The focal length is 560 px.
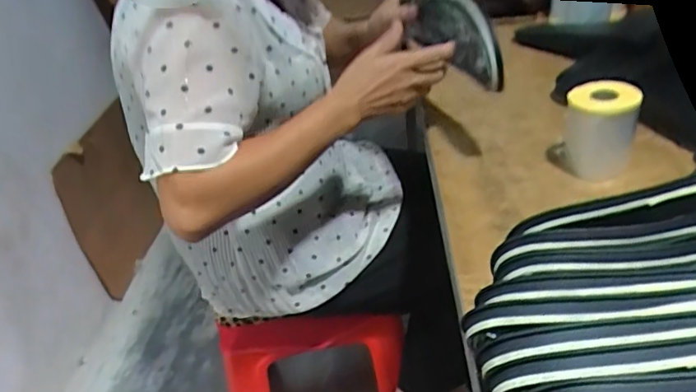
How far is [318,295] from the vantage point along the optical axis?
773mm

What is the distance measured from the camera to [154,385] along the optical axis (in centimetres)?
130.7

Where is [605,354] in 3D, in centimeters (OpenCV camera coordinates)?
(15.2, 9.4, 33.0)

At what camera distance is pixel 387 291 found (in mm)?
831

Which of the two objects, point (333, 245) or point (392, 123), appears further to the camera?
point (392, 123)

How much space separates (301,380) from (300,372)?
2.0 cm

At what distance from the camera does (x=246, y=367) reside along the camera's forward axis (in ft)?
2.952

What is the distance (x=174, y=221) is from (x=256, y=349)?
36.7cm

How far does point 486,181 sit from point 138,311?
1.228 meters

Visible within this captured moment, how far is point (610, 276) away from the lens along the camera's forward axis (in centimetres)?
37.9

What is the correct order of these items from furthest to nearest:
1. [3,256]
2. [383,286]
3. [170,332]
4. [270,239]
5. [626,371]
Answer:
[170,332]
[3,256]
[383,286]
[270,239]
[626,371]

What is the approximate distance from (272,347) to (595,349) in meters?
0.623

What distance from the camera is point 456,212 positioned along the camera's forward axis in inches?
22.74

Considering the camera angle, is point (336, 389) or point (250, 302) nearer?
point (250, 302)

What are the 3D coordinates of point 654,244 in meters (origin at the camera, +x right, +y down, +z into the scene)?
(0.215, 0.034, 0.391)

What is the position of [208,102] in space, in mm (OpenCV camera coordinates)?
(-139, -93, 555)

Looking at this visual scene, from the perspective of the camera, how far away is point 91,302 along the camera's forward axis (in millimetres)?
1496

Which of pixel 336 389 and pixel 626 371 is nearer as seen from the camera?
pixel 626 371

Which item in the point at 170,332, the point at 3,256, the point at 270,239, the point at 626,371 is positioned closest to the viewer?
the point at 626,371

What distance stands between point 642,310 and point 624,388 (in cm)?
5.7

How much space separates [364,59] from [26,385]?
1132 millimetres

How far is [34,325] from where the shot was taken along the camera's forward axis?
51.99 inches

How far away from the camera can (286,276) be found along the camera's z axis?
2.468ft
